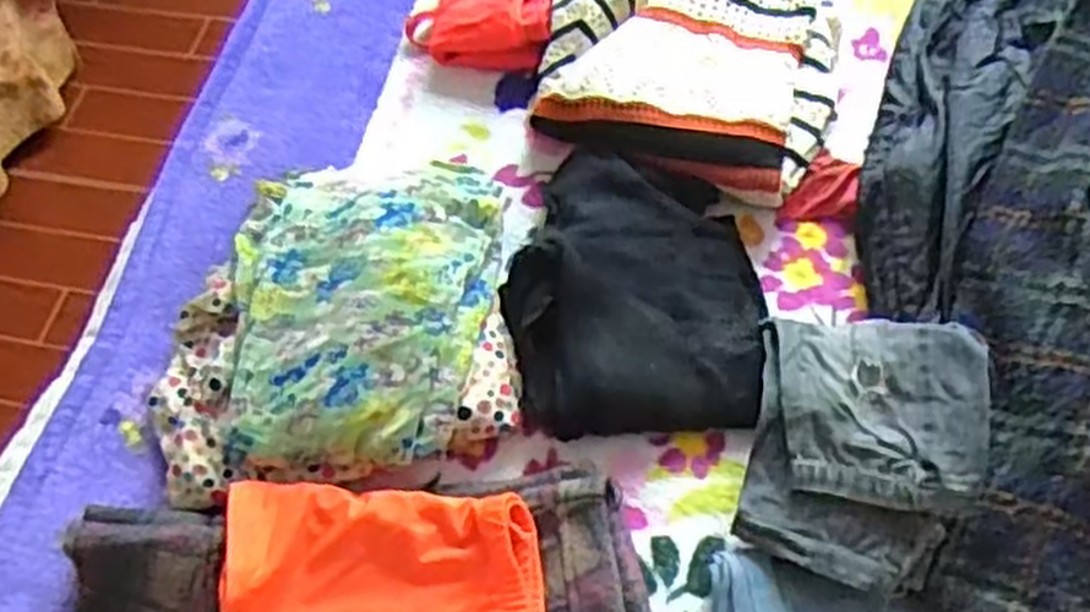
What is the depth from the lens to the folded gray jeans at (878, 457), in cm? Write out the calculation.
Opposite edges: (876, 318), (876, 593)
True size across the view ≈ 18.5 cm
Apparent size = 593 - 318 = 275 px
Focal length ≈ 960 px
Depth = focal length × true size / apparent size = 960 × 18.5 / 275 = 64.6 cm
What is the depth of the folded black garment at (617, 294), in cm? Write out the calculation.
Opposite edges: (602, 150), (602, 436)
True size across the view ≈ 22.2 cm
Apparent size = 436 - 150 = 286 px
Depth = focal length × true size / apparent size = 960 × 22.2 / 286 = 74.5 cm
